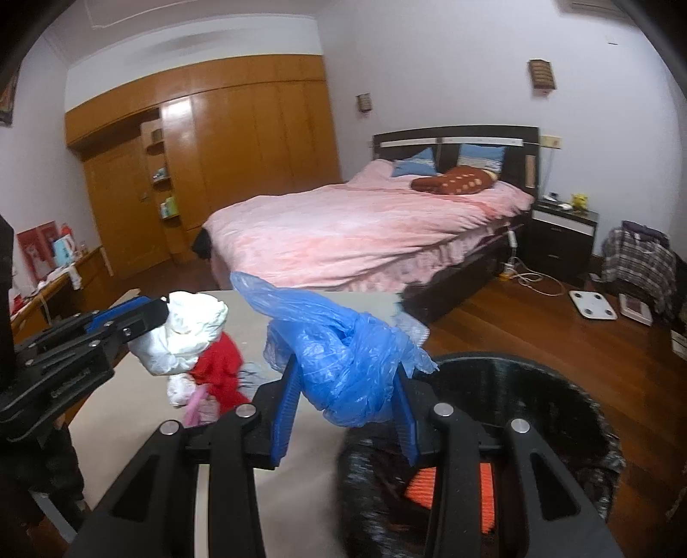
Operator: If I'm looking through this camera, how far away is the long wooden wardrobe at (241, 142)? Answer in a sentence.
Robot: I'd estimate 2.71 m.
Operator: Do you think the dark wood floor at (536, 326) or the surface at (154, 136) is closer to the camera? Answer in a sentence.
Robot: The dark wood floor at (536, 326) is nearer the lens.
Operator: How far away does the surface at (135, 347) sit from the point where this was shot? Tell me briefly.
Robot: 0.13 m or so.
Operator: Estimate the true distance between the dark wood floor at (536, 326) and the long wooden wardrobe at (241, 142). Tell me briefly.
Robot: 3.45 m or so.
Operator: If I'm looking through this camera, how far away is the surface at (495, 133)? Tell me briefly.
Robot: Depth: 1.58 m.
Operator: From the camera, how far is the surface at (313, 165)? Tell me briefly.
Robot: Estimated at 3.40 m.
